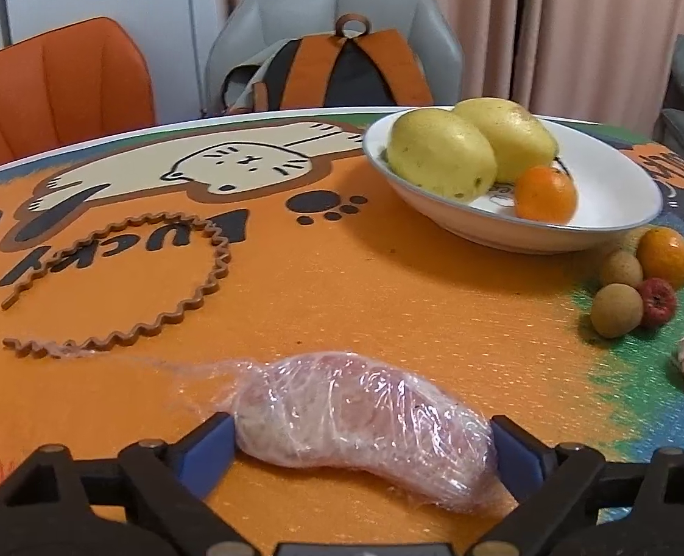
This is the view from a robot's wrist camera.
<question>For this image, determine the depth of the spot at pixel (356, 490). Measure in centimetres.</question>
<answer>14.0 centimetres</answer>
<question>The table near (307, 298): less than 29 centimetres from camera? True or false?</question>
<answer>True</answer>
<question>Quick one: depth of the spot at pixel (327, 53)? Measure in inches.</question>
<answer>28.1 inches</answer>
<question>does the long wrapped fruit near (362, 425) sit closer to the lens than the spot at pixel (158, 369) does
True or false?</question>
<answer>True</answer>
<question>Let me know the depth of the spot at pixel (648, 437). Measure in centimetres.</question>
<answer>14.8 centimetres</answer>
